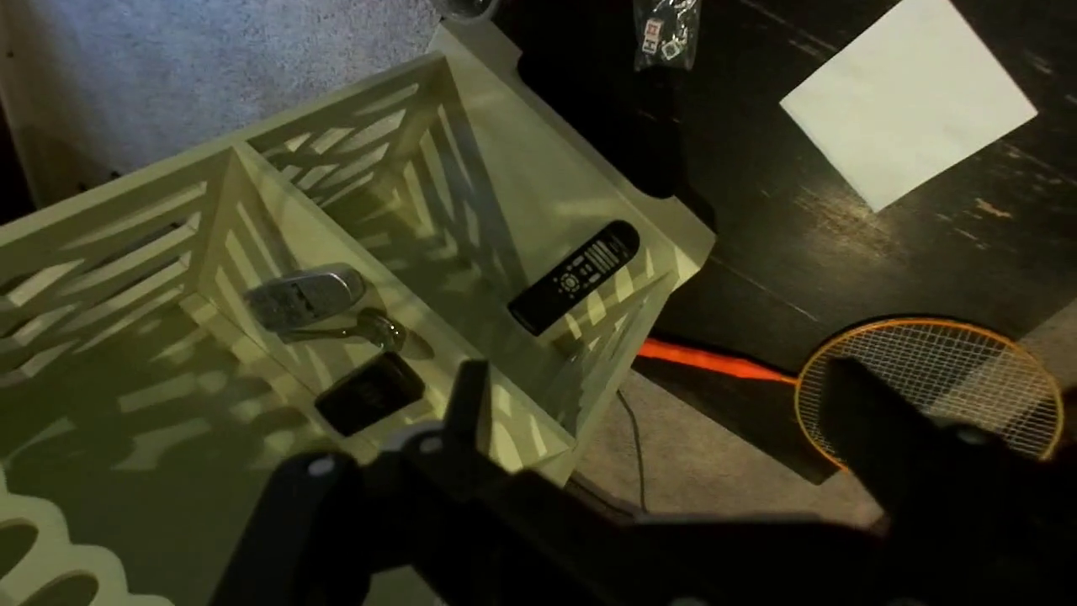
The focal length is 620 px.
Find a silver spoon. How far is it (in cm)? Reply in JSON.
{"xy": [379, 330], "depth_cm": 53.0}
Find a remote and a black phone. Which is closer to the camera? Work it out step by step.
Remote: at (577, 275), depth ≈ 78.7 cm
Black phone: at (370, 392), depth ≈ 57.4 cm
Compare the depths: 57.4 < 78.7
Closer: black phone
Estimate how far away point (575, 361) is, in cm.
85.0
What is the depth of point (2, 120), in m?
2.109
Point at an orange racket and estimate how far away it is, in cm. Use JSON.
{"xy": [934, 363], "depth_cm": 78.3}
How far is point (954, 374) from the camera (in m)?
0.782
